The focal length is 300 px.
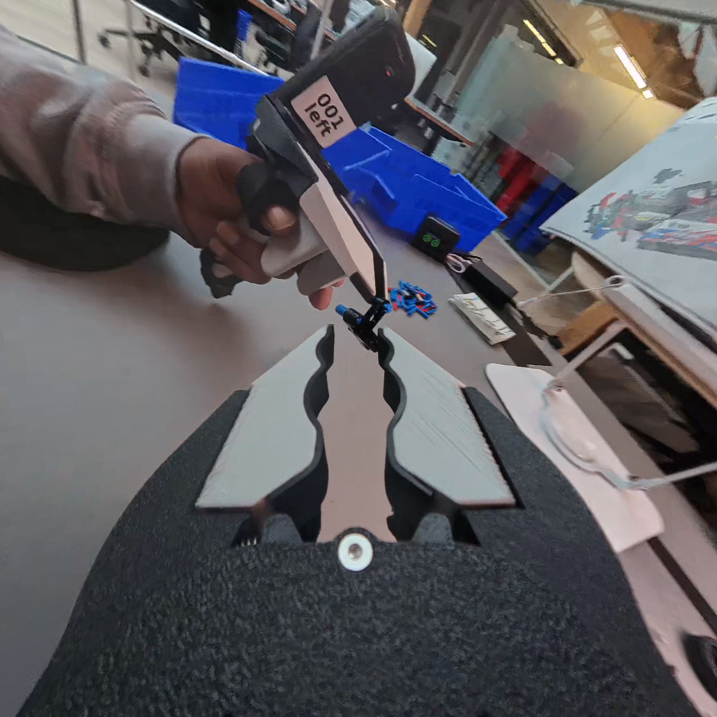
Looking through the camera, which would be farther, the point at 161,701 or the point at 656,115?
the point at 656,115

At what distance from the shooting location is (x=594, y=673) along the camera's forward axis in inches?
1.56

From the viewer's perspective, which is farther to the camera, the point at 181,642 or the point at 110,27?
the point at 110,27

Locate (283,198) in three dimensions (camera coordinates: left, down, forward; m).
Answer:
(0.042, -0.090, 0.169)

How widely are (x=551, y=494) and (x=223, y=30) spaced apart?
337.4 cm

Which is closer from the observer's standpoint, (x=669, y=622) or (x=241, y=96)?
(x=669, y=622)

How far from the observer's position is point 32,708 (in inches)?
1.54

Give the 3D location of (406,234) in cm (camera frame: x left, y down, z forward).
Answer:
(-9.8, -25.0, 60.7)

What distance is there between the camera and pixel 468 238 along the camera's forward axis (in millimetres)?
685

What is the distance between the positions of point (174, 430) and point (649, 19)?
5704 mm

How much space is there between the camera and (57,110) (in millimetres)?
201

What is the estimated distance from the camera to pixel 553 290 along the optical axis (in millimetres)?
3845

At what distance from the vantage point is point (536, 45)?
4257 millimetres

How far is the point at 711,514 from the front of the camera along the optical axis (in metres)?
1.729

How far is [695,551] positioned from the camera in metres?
0.348

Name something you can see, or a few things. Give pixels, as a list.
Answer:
- wire stand (547, 424)

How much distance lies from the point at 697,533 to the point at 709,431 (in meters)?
1.588

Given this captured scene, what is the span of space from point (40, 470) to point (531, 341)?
0.620 meters
